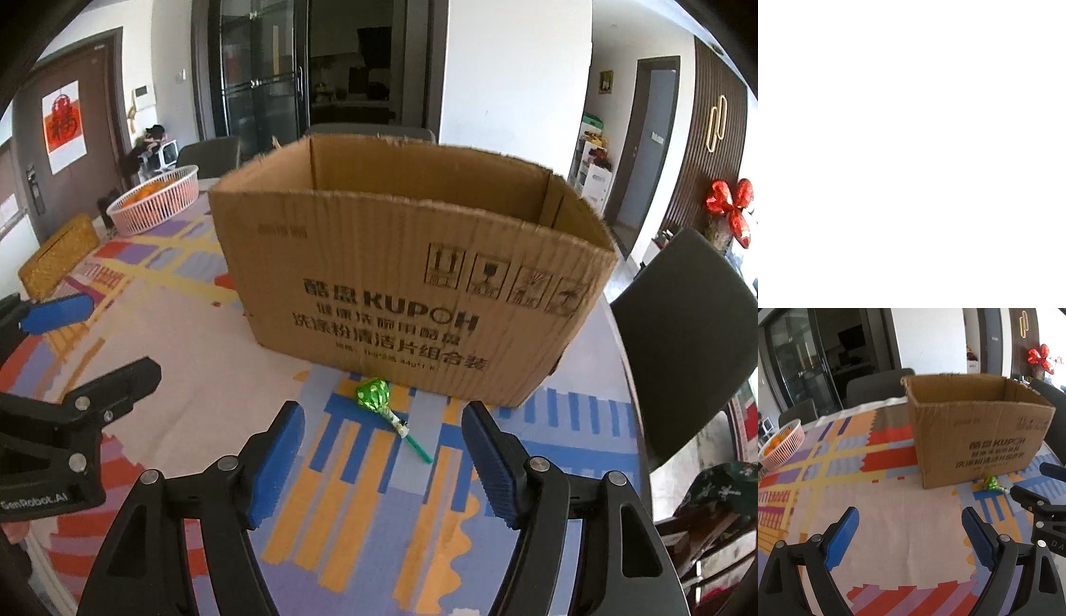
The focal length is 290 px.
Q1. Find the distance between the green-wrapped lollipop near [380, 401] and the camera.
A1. ~19.8 cm

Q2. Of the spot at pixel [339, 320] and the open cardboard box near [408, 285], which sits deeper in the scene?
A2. The spot at pixel [339, 320]

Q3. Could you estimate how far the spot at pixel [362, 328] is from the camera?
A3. ~18.5 cm

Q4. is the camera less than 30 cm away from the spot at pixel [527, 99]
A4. No

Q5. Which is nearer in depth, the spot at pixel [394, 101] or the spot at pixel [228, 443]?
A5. The spot at pixel [228, 443]

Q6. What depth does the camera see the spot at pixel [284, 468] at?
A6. ~8.4 cm

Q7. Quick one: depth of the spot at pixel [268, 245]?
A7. ~15.4 cm

